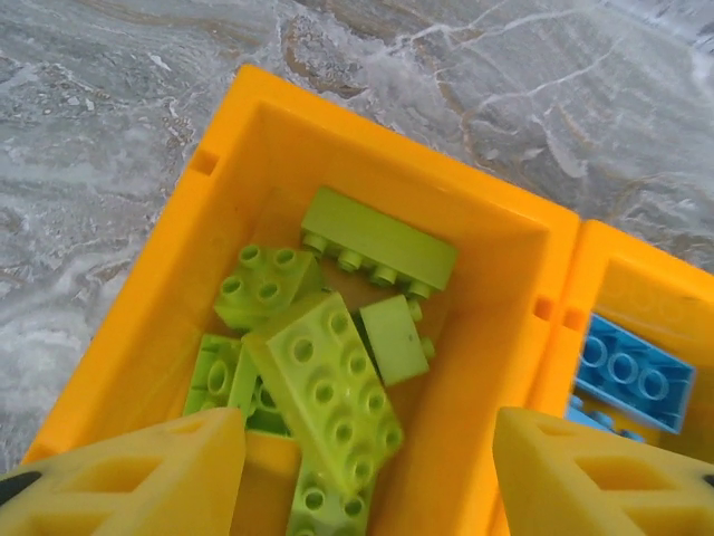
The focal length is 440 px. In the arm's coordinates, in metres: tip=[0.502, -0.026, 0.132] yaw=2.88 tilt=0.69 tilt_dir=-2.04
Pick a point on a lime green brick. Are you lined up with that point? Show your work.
Lime green brick: at (308, 354)
Spot straight below the gripper: (340, 410)
Error right in the image ≈ -0.011 m
Error up in the image ≈ 0.019 m
Image right, in the arm's axes = (cos(yaw), sin(yaw)) = (cos(2.88), sin(2.88)) = (-0.966, 0.259)
Image up, in the arm's axes = (-sin(yaw), cos(yaw)) = (-0.259, -0.966)
Move = error right * image right + error up * image up = -0.011 * (-0.966, 0.259) + 0.019 * (-0.259, -0.966) = (0.006, -0.021) m
New position = tip + move = (0.502, -0.026) + (0.006, -0.021) = (0.508, -0.047) m
Length of the move = sqrt(0.006^2 + (-0.021)^2) = 0.022 m
Lined up (within 0.02 m)? 0.022 >= 0.02, so no
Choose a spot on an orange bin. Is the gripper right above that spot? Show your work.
Orange bin: at (276, 142)
Spot straight below the gripper: (340, 410)
Error right in the image ≈ -0.024 m
Error up in the image ≈ 0.091 m
Image right, in the arm's axes = (cos(yaw), sin(yaw)) = (cos(2.88), sin(2.88)) = (-0.966, 0.259)
Image up, in the arm's axes = (-sin(yaw), cos(yaw)) = (-0.259, -0.966)
Move = error right * image right + error up * image up = -0.024 * (-0.966, 0.259) + 0.091 * (-0.259, -0.966) = (0.000, -0.094) m
New position = tip + move = (0.502, -0.026) + (0.000, -0.094) = (0.502, -0.120) m
Length of the move = sqrt(0.000^2 + (-0.094)^2) = 0.094 m
Lined up (within 0.02 m)? 0.094 >= 0.02, so no
